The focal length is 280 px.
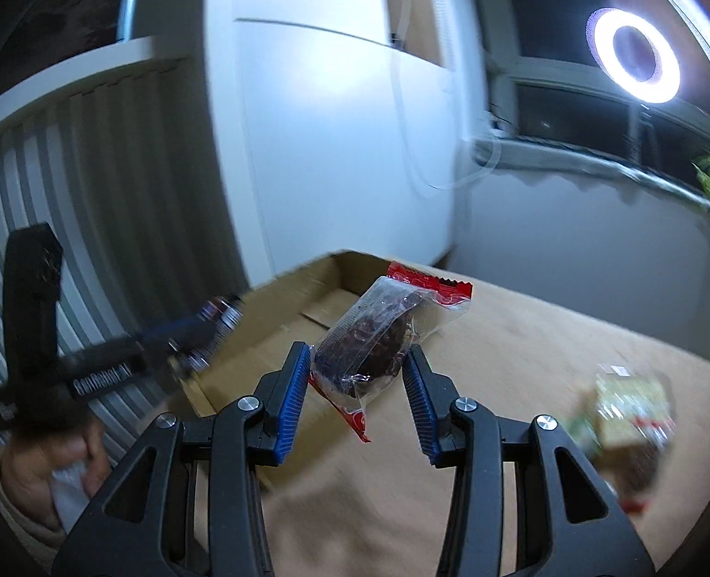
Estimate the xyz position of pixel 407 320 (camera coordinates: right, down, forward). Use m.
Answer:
(0.021, 0.013, 0.112)

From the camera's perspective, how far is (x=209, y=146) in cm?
24.4

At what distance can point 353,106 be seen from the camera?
36.8 cm

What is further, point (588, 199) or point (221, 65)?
point (588, 199)

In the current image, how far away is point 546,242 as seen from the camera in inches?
24.90

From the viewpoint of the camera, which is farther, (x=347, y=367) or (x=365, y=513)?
(x=365, y=513)

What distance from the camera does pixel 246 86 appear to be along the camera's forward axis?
0.234 meters

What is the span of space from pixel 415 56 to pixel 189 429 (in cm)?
67.3

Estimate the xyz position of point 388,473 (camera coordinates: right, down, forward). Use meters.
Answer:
(0.026, 0.142, 0.181)

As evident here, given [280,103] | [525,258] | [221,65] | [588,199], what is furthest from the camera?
[525,258]

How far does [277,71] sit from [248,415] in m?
0.354

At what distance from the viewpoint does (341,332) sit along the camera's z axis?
119mm

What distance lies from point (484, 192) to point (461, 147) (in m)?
0.142

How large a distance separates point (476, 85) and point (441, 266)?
647 millimetres

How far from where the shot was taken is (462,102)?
628 mm

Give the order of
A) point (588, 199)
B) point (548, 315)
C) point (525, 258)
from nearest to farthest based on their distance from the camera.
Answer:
point (548, 315)
point (588, 199)
point (525, 258)

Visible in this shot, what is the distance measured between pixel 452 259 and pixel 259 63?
787mm

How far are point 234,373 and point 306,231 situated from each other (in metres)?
0.209

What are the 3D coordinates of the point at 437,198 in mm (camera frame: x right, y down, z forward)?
(207, -224, 663)

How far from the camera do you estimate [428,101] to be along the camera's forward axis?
514 millimetres

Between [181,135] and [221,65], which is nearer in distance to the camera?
[221,65]

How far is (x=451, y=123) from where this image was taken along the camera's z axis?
0.623m

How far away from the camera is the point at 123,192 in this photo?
0.265 meters
